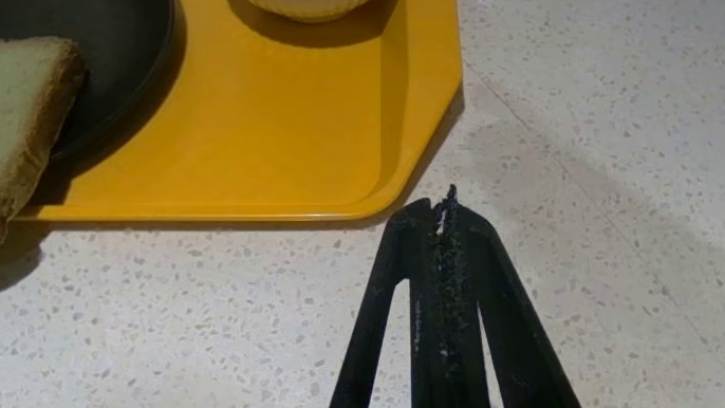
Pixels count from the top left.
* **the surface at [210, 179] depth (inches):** 12.0
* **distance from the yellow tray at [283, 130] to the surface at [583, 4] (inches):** 6.8
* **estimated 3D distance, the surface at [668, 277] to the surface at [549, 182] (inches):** 2.5
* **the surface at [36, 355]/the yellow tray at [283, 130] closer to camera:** surface at [36, 355]
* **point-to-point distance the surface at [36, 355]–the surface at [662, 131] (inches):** 11.2
